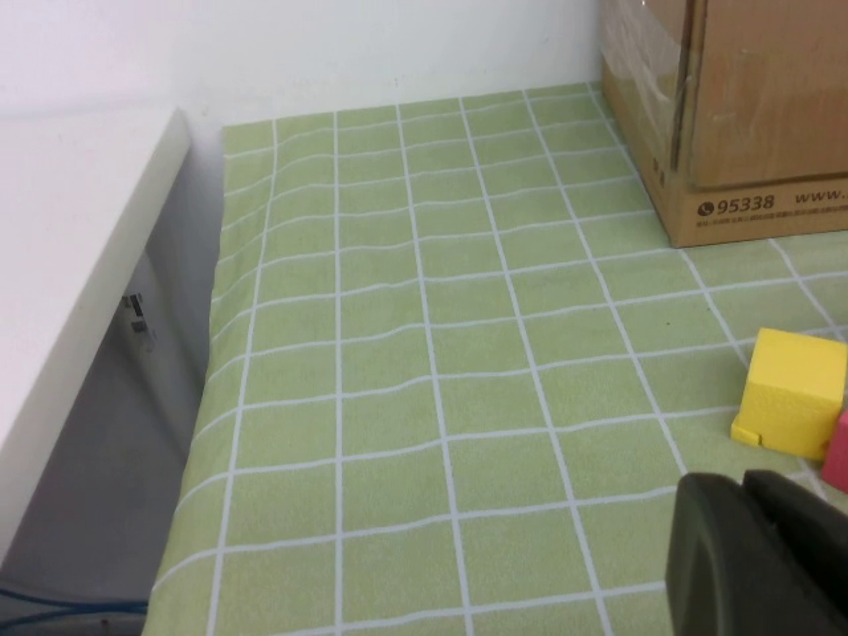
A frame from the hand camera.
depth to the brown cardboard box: 40.8 cm
